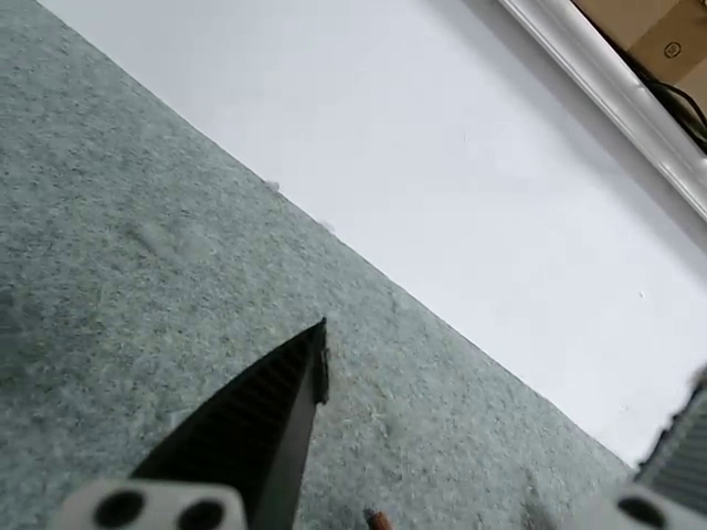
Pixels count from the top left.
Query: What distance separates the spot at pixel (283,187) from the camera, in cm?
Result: It's 47 cm away.
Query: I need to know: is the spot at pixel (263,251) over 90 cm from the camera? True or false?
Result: False
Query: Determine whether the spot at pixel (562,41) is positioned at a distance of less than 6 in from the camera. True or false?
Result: False
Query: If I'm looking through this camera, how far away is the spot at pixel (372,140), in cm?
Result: Its depth is about 44 cm.
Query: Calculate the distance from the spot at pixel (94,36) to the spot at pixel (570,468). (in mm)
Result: My estimate is 581 mm.
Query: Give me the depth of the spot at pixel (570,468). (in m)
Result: Around 0.48 m.
